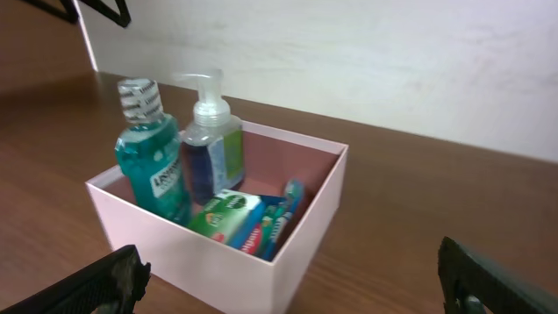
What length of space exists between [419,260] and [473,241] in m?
0.082

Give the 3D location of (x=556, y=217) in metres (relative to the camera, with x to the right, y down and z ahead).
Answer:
(0.366, 0.079, 0.375)

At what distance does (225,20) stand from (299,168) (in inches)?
18.32

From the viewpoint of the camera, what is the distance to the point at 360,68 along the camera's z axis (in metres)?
0.578

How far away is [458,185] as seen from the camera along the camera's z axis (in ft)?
1.420

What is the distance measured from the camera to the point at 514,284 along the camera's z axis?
64mm

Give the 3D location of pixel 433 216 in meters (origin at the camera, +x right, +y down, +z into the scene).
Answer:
(0.201, 0.077, 0.369)

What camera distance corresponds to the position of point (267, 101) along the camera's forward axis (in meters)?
0.711

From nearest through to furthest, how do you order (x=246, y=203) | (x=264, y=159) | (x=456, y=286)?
(x=456, y=286) → (x=246, y=203) → (x=264, y=159)

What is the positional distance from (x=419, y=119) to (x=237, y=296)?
1.657 ft

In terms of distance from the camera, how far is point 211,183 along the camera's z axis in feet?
1.151

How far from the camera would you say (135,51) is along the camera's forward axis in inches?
32.95

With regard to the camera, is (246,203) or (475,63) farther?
(475,63)

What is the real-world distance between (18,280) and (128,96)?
0.709 ft

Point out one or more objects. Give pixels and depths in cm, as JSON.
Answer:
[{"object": "pale wall", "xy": [394, 60], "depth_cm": 54.4}, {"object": "mouthwash", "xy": [158, 170], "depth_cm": 26.3}, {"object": "container", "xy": [302, 236], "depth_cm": 23.4}]

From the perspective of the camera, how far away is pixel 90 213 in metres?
0.355

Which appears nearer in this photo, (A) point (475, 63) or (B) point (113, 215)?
(B) point (113, 215)

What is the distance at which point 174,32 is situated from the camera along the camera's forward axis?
0.742m
